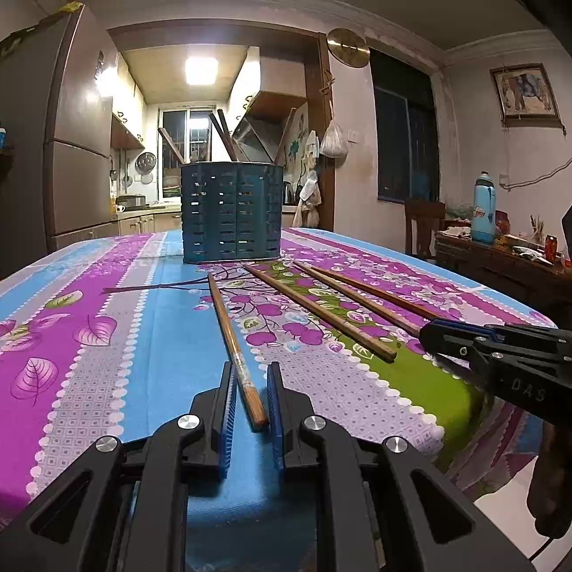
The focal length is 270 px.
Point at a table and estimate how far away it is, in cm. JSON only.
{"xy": [31, 352], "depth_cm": 14.3}
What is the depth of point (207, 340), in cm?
17.4
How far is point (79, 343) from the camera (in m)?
0.161
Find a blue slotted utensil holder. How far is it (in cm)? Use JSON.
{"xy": [231, 212], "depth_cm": 35.4}
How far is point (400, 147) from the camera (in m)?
1.611
